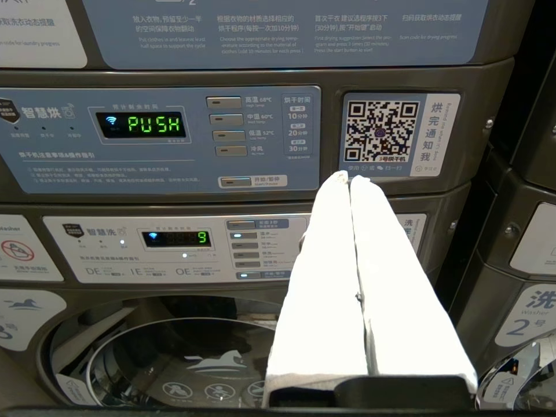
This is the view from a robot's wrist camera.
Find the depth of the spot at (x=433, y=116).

32.3 cm.

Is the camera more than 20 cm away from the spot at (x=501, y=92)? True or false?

True.

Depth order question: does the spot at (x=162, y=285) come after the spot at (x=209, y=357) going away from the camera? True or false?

False.

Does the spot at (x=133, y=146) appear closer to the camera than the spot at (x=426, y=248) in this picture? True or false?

True.

